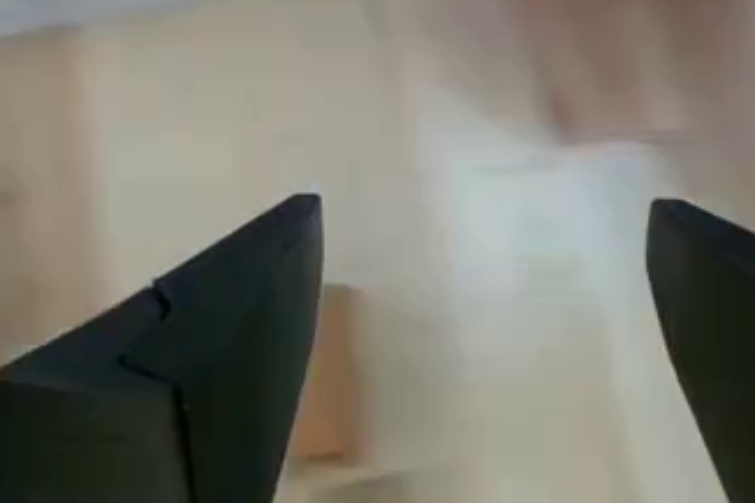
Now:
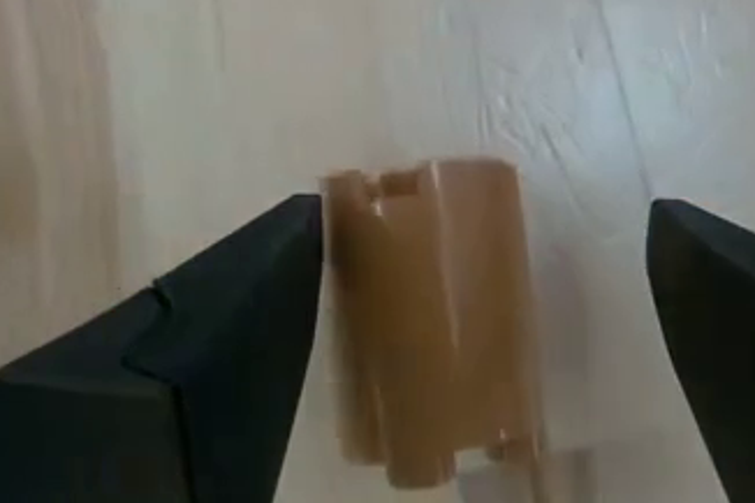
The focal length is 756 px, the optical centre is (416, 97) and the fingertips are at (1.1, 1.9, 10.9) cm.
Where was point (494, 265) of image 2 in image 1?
[340, 350]
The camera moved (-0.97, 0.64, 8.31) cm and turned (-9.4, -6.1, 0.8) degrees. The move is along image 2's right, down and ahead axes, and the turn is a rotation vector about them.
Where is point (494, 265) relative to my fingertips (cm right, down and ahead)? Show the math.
Same point in image 1: (340, 350)
Lens distortion: small
Corrected for the turn = (340, 350) rotated by (9.4, 6.1, -0.8) degrees = (425, 218)
Disparity in x = 425 − 494 = -69 px
Pixels from centre = 425 − 416 = 9 px
Depth = (focal length × move right − pixels from centre × move ahead) ÷ disparity = (756 × (-0.97) − 9 × 8.31) ÷ (-69) = (-733.32 − 74.79) ÷ (-69) = -808.11 ÷ (-69) = 11.7 cm
Right of the camera = (x − centre x) × depth ÷ focal length = (494 − 416) × 11.7 ÷ 756 = 1.2 cm
Down from the camera = (y − centre y) × depth ÷ focal length = (265 − 97) × 11.7 ÷ 756 = 2.6 cm
From the fingertips = (right, down, depth) − fingertips = (1.2, 2.6, 11.7) − (1.1, 1.9, 10.9) = (0.1, 0.7, 0.8) cm
Would the fingertips close on that exact spot? yes
